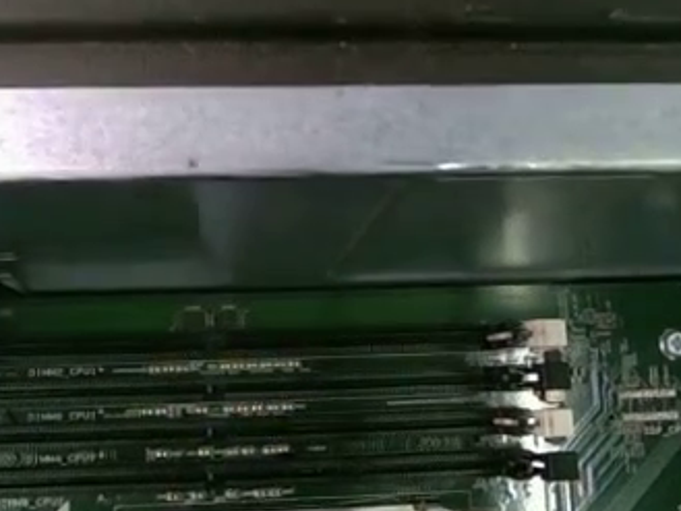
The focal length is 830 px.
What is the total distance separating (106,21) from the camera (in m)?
0.06

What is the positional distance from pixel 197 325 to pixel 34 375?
0.04 meters

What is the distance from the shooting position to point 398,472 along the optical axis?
0.659ft

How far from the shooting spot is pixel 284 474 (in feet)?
0.65

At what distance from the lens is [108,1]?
0.06 meters

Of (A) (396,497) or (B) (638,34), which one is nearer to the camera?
(B) (638,34)

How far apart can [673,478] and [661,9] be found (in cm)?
17.8

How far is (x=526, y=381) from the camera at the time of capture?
20.0 cm

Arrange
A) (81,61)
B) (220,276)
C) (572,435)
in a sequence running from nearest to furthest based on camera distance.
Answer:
(81,61), (220,276), (572,435)

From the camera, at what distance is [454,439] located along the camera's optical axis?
203mm

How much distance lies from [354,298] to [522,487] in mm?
62

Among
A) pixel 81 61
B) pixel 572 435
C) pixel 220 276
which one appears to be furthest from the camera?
pixel 572 435

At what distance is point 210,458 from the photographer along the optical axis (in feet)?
0.64

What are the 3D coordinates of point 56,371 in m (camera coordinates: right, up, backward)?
(-0.068, -0.028, -0.194)

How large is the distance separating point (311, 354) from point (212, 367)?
0.080 ft

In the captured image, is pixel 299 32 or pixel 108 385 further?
pixel 108 385

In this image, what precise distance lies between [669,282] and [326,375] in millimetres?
93

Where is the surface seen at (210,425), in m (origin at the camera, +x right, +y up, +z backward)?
(-0.031, -0.041, -0.197)

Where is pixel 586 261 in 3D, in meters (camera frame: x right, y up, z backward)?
(0.055, -0.001, -0.189)

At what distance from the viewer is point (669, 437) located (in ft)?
0.70

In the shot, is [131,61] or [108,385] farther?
[108,385]

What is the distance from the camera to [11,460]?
189mm
